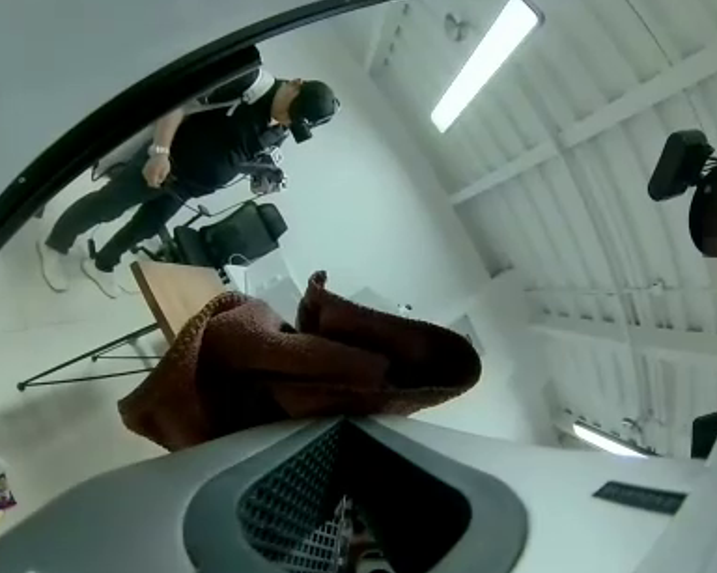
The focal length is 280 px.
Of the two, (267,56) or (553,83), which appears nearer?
(553,83)

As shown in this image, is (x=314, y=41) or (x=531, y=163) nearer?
(x=531, y=163)

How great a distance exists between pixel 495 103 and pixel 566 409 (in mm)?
3497

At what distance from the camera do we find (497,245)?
274.0 centimetres

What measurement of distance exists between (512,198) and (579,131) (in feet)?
3.213

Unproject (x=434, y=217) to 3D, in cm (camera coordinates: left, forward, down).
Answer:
(-73.2, 262.0, -66.0)

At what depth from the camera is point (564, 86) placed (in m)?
1.211

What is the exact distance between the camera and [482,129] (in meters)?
2.012

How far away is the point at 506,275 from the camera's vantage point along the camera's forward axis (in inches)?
103.82

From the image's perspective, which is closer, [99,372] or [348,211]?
[99,372]

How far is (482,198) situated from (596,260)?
1.178 m

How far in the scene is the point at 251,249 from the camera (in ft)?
7.257

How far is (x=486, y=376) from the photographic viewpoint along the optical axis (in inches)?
104.30

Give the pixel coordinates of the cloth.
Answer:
[299,357]

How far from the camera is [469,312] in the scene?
256.0 cm

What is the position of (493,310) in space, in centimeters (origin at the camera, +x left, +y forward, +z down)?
(-131.5, 261.4, 24.8)

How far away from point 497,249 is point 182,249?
9.287ft

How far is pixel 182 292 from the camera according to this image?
2.395ft
